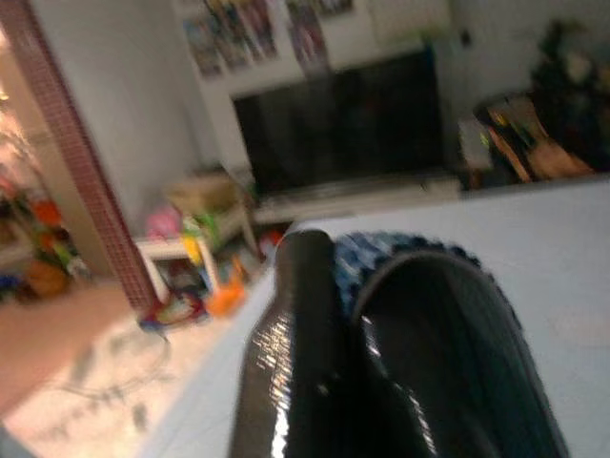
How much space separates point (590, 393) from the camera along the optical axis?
300mm

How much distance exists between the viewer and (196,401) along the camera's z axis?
0.38 meters

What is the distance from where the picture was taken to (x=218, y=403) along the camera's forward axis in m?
0.38

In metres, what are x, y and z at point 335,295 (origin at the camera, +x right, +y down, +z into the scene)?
(0.005, 0.012, 0.070)

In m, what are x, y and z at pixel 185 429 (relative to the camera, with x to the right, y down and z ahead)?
(-0.113, 0.181, 0.352)

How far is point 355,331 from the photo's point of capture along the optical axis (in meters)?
0.06

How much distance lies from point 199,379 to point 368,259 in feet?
1.29

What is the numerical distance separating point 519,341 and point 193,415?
14.13 inches

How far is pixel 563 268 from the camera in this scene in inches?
17.87

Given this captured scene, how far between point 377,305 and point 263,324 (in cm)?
2.0

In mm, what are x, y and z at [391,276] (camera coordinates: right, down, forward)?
(15, 8, 71)

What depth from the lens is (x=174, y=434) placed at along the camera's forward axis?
0.35 meters

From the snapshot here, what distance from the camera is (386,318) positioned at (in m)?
0.06

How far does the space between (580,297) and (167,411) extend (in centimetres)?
43.6

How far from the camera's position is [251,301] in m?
0.55

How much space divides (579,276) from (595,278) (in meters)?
0.01

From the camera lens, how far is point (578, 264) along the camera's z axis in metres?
0.46
